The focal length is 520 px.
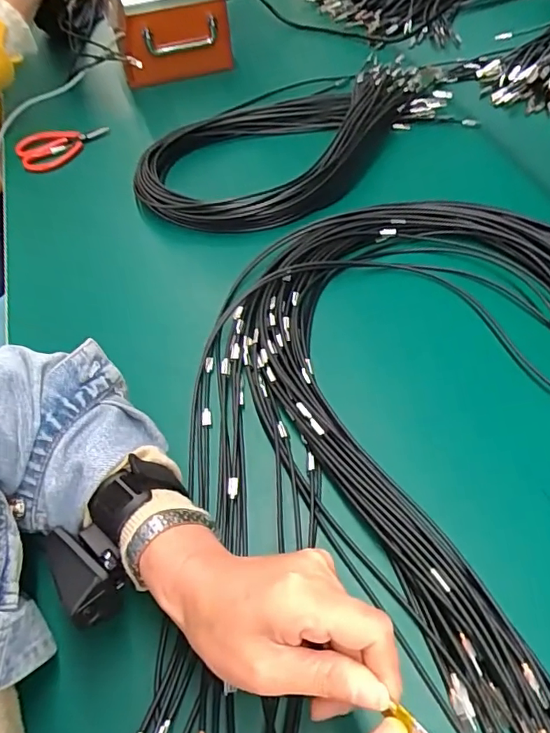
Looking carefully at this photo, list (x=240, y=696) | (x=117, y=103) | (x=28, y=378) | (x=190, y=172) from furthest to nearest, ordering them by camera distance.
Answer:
(x=117, y=103)
(x=190, y=172)
(x=28, y=378)
(x=240, y=696)

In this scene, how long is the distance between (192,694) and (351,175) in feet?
1.880

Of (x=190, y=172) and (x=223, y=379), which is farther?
(x=190, y=172)

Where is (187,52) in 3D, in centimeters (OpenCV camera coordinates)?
(-14.0, -50.3, 83.7)

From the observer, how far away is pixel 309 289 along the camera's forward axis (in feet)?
1.762

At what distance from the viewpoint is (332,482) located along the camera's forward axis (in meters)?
0.408

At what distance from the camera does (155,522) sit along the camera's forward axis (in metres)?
0.303

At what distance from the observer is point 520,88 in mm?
752

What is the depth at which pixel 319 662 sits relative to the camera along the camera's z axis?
23.0 cm

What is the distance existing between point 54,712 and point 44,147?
2.280 ft

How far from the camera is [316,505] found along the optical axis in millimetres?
401

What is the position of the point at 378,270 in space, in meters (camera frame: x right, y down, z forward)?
(0.113, -0.105, 0.564)

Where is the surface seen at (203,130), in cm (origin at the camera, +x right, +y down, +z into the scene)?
(-10.0, -32.9, 72.5)

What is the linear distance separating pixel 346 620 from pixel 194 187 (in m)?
0.697

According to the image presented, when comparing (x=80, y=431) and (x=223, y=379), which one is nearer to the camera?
(x=80, y=431)

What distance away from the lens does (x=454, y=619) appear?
333 mm

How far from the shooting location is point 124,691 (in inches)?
13.56

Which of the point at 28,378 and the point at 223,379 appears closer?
the point at 28,378

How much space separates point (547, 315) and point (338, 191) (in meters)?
0.285

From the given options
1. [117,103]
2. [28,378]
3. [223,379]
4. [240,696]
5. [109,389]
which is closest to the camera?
[240,696]

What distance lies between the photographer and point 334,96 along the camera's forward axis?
78.2cm

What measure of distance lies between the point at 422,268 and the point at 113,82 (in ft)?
1.966

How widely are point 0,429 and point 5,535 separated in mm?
64
